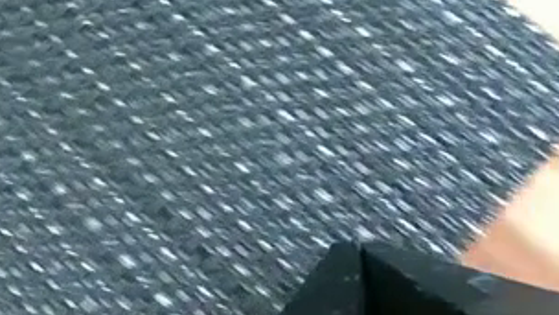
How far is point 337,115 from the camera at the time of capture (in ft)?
0.379

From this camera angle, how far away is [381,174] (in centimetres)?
11.3

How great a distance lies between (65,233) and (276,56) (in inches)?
2.19

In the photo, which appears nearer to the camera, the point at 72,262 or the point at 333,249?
the point at 333,249

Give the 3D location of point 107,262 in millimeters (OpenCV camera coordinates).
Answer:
(-34, 21, 120)

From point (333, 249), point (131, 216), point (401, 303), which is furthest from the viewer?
point (131, 216)

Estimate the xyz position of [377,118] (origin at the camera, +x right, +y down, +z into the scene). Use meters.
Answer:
(0.019, -0.007, 0.114)

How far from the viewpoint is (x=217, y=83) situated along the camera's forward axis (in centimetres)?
12.1

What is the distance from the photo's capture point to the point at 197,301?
11.6 cm

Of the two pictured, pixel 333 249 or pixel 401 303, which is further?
pixel 333 249

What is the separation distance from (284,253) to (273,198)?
0.035ft

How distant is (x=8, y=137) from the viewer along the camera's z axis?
0.127 metres

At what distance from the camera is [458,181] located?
0.360ft

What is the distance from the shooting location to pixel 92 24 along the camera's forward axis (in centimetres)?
12.7

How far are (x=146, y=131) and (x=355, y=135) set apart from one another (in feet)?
0.139

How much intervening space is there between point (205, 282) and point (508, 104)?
0.067 m

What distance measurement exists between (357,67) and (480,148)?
0.093 ft

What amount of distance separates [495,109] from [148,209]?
7.0 cm

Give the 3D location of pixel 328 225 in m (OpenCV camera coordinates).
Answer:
(0.009, 0.013, 0.113)

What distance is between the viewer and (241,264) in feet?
0.377

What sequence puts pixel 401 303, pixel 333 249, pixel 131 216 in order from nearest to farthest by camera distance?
pixel 401 303 → pixel 333 249 → pixel 131 216

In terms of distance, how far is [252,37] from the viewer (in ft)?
0.396
